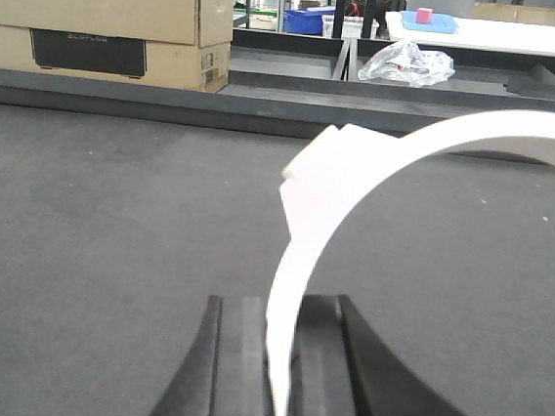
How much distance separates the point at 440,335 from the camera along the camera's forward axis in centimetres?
54.9

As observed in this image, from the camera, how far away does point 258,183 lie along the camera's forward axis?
0.813 metres

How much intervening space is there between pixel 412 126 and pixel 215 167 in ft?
1.306

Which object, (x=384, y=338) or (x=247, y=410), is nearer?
(x=247, y=410)

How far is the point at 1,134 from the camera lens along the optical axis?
961mm

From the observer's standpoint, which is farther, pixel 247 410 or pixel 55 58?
pixel 55 58

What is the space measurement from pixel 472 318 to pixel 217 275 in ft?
1.007

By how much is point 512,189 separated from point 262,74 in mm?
677

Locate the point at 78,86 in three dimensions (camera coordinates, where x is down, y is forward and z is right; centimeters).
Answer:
(-25.3, 100.6, -41.2)

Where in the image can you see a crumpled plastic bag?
(406, 62)

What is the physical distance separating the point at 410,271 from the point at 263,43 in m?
1.423

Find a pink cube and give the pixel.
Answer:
(424, 17)

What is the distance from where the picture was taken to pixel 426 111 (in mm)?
1149

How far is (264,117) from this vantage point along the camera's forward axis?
96.6cm

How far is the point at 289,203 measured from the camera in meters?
0.150

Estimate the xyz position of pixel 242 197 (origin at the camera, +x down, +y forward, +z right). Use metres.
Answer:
(-0.016, 0.771, -0.055)

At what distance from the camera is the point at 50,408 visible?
0.435 m

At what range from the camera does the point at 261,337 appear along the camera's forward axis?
0.318ft

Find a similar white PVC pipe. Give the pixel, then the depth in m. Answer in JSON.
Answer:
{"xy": [453, 139], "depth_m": 0.127}

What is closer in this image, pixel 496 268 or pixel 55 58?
pixel 496 268
